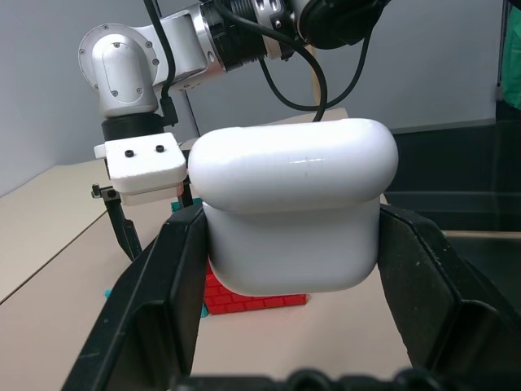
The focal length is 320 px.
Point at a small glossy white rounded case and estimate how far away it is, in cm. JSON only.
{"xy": [288, 191], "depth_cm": 7.6}
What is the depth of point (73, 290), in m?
0.296
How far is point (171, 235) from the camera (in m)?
0.077
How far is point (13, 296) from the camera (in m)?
0.312
